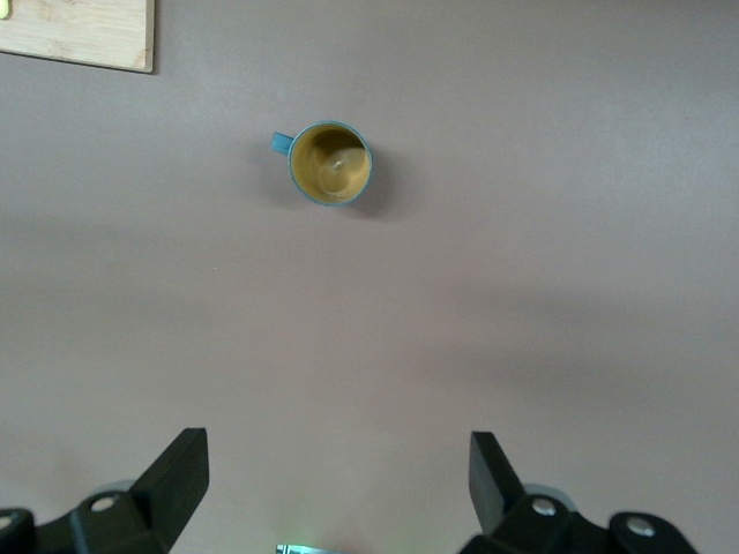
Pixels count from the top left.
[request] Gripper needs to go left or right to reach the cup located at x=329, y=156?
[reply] Left.
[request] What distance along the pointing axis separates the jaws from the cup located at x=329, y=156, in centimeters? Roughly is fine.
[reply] 39 cm.
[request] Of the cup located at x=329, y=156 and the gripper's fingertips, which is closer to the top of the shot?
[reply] The cup located at x=329, y=156.
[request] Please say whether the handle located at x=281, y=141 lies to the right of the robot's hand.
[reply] Nope.
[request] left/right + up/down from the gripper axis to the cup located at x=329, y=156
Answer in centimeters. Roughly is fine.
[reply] Left 4 cm; up 16 cm.
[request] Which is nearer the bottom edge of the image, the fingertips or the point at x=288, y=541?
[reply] The point at x=288, y=541.
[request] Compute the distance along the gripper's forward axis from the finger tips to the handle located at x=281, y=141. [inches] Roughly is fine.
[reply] 12 in.
